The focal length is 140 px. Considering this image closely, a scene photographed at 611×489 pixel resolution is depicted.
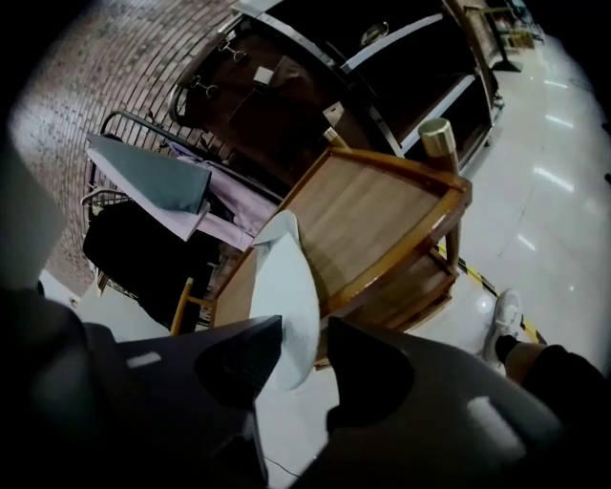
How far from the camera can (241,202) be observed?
0.408m

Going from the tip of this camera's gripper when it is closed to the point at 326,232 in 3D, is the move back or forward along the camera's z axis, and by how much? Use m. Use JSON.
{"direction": "forward", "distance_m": 0.065}

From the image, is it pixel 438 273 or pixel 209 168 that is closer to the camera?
pixel 438 273

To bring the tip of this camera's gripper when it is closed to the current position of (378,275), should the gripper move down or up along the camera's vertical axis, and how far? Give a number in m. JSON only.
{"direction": "up", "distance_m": 0.033}

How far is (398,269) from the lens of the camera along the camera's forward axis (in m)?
0.086

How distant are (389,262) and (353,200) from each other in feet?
0.322

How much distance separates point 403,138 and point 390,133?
4.99 inches

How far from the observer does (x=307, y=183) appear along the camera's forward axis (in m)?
0.290

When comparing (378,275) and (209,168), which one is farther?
(209,168)

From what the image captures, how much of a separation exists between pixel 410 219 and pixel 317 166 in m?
0.244

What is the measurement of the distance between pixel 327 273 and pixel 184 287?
60.0 cm

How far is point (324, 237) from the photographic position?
0.560ft

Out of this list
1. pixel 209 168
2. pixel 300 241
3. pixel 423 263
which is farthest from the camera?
pixel 209 168

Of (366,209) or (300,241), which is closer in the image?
(366,209)

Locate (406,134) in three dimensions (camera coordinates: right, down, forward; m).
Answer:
(0.345, -0.383, 0.371)

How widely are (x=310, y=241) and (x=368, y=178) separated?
10.6 centimetres

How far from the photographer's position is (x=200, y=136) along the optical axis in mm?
501

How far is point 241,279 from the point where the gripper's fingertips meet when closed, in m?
0.311

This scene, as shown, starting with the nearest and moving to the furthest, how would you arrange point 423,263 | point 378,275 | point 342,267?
point 378,275, point 342,267, point 423,263

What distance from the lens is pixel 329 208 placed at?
0.618 ft

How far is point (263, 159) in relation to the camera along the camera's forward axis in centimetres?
35.0

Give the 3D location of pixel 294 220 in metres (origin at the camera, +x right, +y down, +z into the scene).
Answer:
(-0.022, -0.041, 0.246)

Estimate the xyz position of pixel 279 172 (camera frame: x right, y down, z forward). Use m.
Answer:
(-0.079, -0.204, 0.382)

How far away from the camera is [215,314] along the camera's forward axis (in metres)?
0.430

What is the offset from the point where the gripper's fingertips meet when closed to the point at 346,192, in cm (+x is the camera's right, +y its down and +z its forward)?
(5.7, -12.0, 7.1)

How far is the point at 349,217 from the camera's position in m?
0.152
